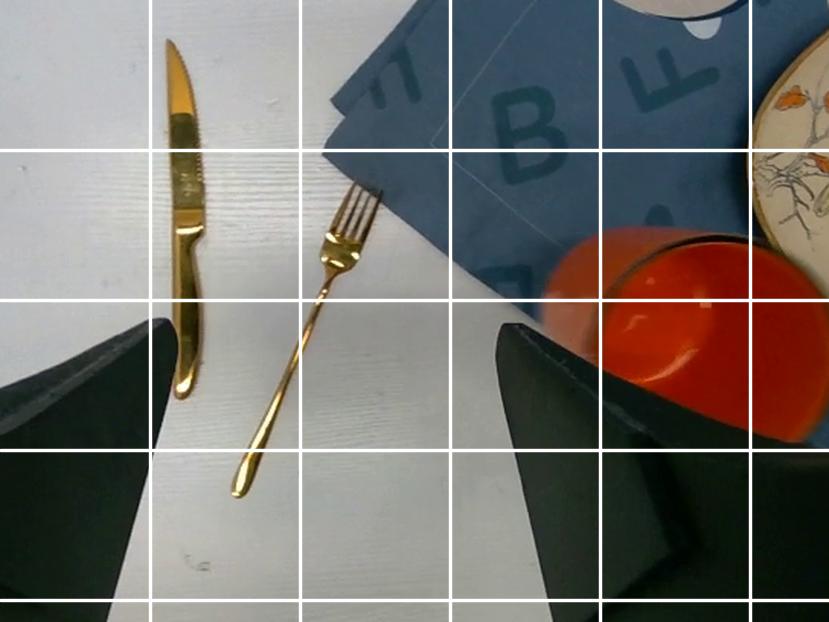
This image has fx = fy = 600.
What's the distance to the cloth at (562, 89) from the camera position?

37 centimeters

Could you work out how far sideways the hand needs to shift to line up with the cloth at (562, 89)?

13 centimeters right

